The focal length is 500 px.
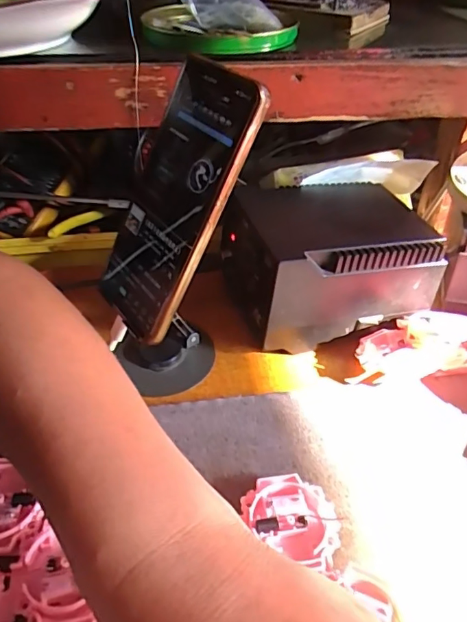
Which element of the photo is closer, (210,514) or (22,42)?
(210,514)

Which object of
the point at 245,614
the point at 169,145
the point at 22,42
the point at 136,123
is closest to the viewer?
the point at 245,614

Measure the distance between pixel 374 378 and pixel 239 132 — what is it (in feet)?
0.659

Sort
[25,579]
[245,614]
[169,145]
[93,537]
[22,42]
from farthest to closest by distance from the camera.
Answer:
[22,42]
[169,145]
[25,579]
[93,537]
[245,614]

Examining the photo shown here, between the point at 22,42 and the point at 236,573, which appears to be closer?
the point at 236,573

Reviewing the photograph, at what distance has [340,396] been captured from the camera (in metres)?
0.350

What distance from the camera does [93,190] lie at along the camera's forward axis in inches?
20.78

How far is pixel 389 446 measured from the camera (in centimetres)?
31.8

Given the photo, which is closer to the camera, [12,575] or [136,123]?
[12,575]

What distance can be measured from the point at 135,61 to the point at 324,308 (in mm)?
230

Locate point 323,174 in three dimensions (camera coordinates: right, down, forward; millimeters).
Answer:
(79, -120, 431)

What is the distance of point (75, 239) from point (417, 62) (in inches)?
13.56

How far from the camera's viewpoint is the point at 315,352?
1.261 feet

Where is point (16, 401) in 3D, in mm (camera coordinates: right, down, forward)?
(-93, 39, 212)

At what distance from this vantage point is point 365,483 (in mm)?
298

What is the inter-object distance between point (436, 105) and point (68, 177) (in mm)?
376

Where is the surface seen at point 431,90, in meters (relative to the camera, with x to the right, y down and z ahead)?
(0.169, -0.189, 0.418)

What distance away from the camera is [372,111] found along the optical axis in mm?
421

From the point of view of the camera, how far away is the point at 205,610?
0.157m

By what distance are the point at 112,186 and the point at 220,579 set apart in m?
0.436

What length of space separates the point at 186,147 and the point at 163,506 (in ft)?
0.650

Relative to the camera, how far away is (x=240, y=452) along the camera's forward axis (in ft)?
1.025

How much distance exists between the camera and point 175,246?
0.956 ft
